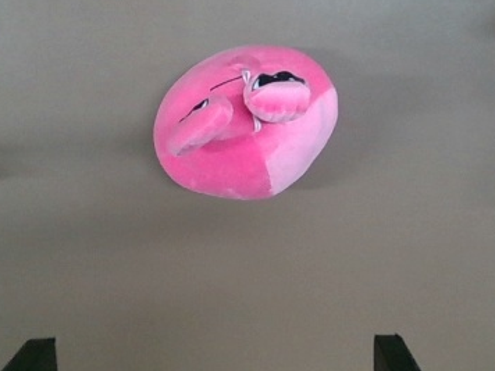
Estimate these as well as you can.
Query: Distance from the jaw tips to the pink toy at (244,124) along the approach axis? (Unit: inches) Answer in JSON.
Result: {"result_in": 12.0}
Query: In the end effector frame, what up/down move lines me up with the pink toy at (244,124)? (Unit: inches) Answer in JSON. Use signs: + is down.
Result: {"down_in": -1.9}
